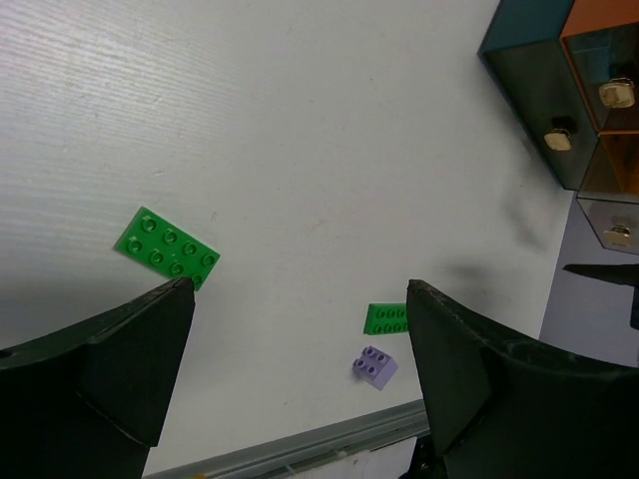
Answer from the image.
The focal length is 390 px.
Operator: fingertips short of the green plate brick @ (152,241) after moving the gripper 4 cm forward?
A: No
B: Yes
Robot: B
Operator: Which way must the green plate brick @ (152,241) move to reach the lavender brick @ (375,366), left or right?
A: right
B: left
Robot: A
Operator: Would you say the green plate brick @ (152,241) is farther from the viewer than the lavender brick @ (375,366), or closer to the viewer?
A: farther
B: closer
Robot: B
